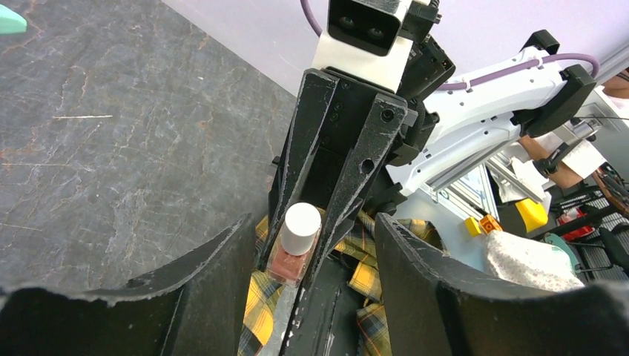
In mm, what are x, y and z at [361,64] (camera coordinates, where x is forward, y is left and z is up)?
(209, -27, 75)

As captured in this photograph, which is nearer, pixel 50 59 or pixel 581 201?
pixel 50 59

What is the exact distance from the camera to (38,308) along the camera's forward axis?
3.6 centimetres

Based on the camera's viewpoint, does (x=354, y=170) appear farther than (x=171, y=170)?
No

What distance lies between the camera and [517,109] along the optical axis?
0.437 m

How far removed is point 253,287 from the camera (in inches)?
15.27

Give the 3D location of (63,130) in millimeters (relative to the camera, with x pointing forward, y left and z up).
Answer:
(421, 341, 65)

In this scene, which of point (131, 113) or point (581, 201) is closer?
point (131, 113)

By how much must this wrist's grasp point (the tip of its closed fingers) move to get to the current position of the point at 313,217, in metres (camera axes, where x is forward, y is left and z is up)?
(-0.011, 0.001, 0.002)

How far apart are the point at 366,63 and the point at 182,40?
0.591m

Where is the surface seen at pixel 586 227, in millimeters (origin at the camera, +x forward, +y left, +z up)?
(3432, -2886, -525)

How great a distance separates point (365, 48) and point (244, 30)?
631mm

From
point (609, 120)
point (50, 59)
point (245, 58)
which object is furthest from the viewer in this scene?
point (609, 120)

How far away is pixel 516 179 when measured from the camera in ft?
4.297

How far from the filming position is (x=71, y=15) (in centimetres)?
53.5

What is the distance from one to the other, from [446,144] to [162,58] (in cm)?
53.1

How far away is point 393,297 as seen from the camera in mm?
108

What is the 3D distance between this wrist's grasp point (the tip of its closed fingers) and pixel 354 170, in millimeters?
57

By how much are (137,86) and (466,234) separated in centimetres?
83.8

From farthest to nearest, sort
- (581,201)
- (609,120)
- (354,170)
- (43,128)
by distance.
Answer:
1. (581,201)
2. (609,120)
3. (43,128)
4. (354,170)

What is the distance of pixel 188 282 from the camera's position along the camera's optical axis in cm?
7.3

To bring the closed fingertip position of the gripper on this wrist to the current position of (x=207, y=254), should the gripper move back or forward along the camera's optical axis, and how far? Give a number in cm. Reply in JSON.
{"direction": "back", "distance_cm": 5.4}

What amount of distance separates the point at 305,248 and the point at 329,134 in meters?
0.093

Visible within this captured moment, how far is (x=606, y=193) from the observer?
8.476 feet

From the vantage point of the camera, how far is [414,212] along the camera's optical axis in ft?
2.560

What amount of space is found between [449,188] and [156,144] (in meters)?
0.805

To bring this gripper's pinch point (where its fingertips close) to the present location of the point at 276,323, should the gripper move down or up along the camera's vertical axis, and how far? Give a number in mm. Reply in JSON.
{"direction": "down", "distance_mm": 180}
